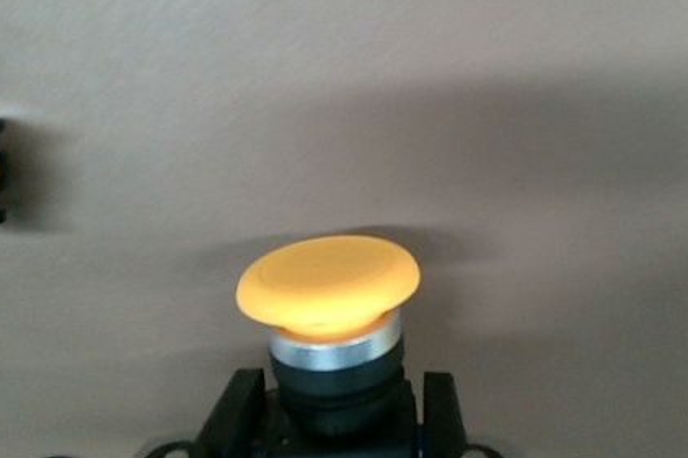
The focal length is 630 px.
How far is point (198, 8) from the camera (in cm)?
16.0
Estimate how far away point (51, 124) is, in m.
0.166
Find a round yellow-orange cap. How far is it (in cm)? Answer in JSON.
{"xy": [321, 287], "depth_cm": 12.9}
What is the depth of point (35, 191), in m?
0.170
